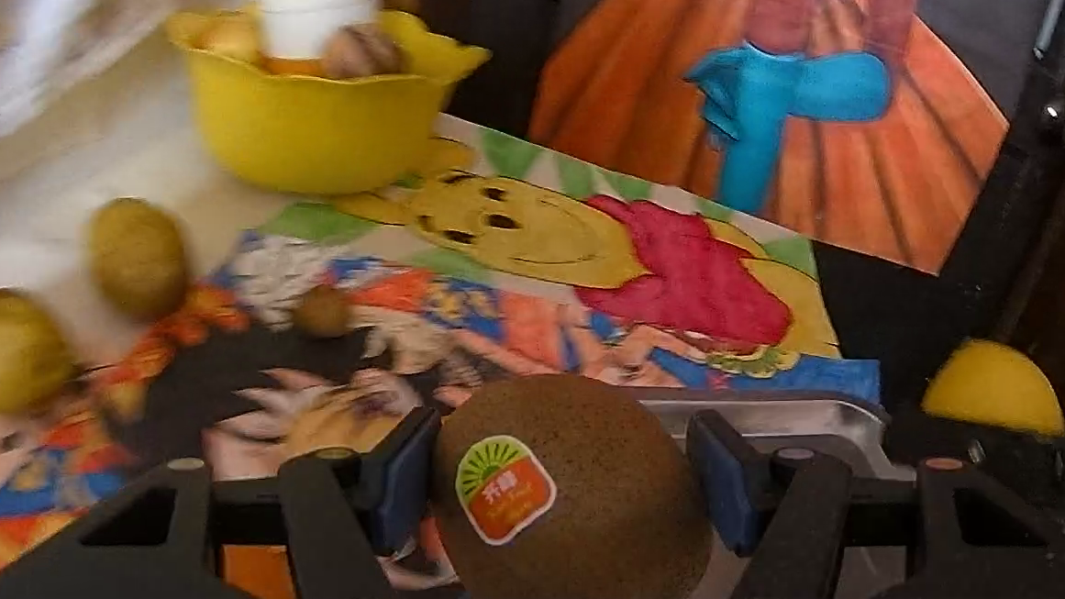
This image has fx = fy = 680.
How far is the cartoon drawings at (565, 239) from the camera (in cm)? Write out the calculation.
Real span ≈ 31.3 cm
Endpoints: (409, 195), (827, 315)
Apparent span = √((827 - 409)² + (315 - 195)²) = 435 px
Depth = focal length × real span / apparent span = 680 × 31.3 / 435 = 48.9 cm
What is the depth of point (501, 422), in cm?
13.4
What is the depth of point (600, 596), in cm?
11.2
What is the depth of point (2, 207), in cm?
29.5
